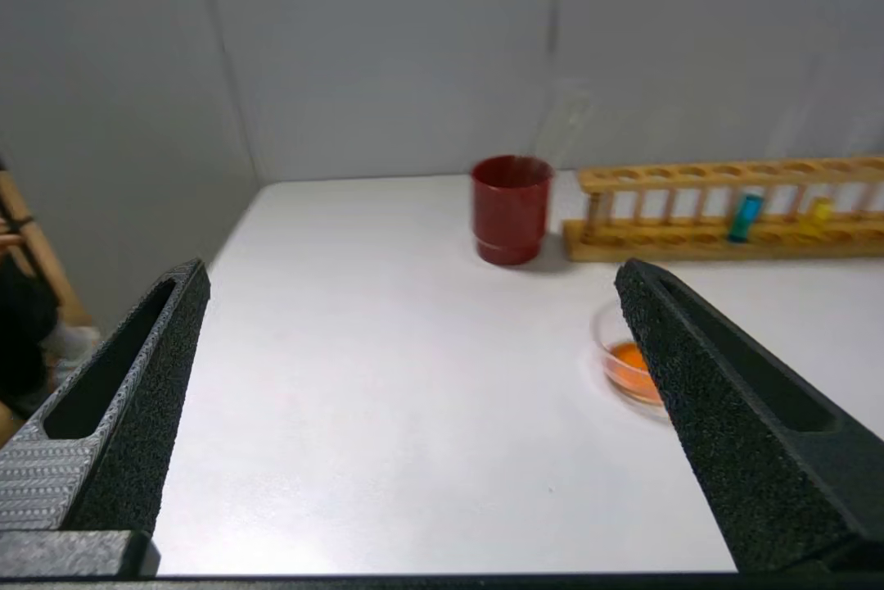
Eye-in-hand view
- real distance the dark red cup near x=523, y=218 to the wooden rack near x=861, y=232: 12.6 inches
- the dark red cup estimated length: 4.5 inches
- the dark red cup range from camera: 19.8 inches
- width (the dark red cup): 2.7 inches
